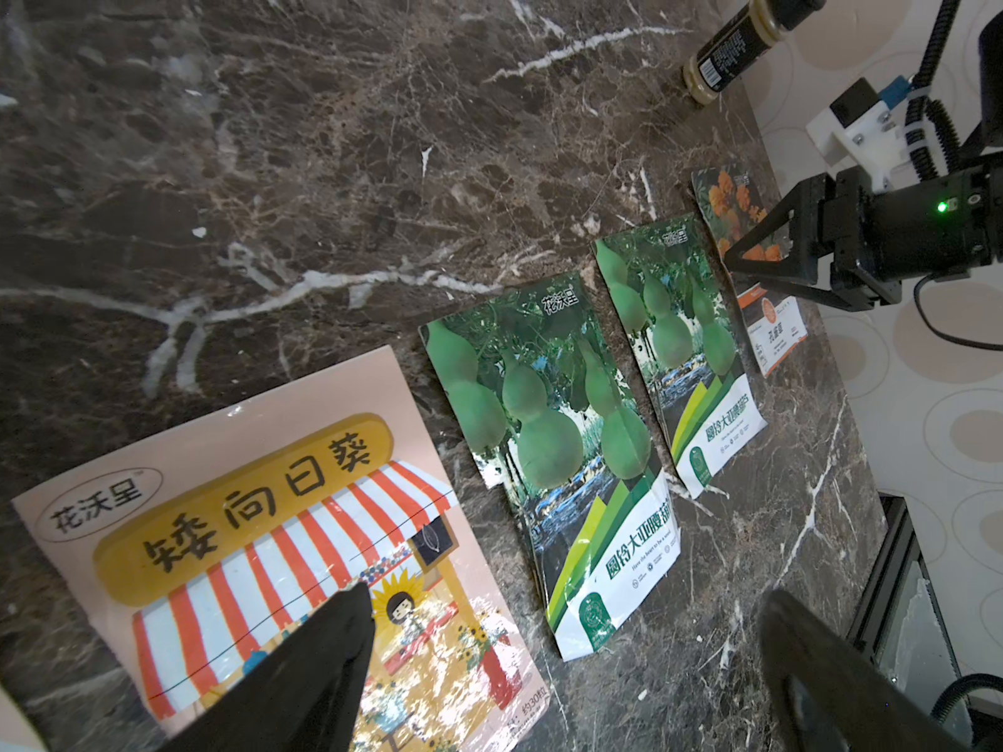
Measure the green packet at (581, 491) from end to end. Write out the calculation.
True span ≈ 17.4 cm
Endpoints: (496, 298), (634, 609)
Span in pixels = sqrt((634 - 496)^2 + (609 - 298)^2) = 340 px
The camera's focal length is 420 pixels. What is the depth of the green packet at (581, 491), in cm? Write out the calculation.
Distance from the camera = focal length * true span / span in pixels = 420 * 17.4 / 340 = 21.5 cm
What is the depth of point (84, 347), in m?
0.13
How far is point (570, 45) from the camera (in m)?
0.29
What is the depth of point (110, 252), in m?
0.14
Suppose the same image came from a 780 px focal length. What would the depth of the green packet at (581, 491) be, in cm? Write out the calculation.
Distance from the camera = focal length * true span / span in pixels = 780 * 17.4 / 340 = 39.9 cm
